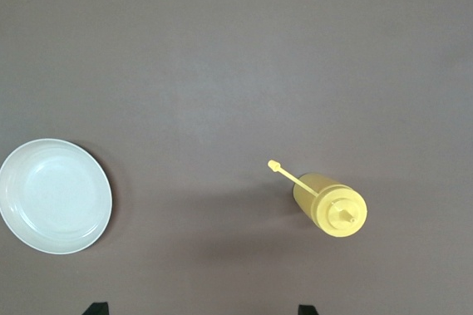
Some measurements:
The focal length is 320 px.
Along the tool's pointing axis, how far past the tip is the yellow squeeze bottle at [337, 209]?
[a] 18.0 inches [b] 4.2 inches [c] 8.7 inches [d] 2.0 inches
[c]

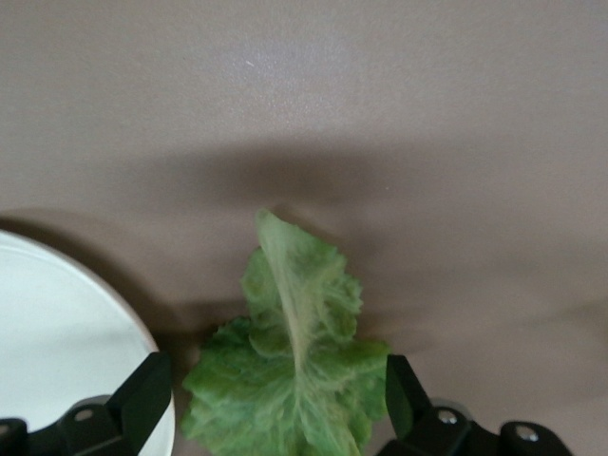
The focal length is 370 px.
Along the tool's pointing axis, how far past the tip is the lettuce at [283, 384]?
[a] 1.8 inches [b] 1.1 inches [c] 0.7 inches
[b]

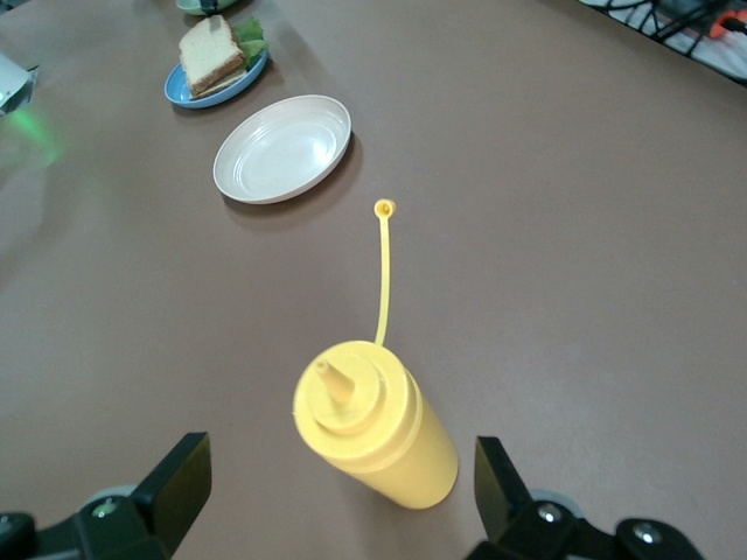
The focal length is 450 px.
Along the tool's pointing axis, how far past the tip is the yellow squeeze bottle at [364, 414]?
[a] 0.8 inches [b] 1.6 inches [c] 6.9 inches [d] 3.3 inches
[b]

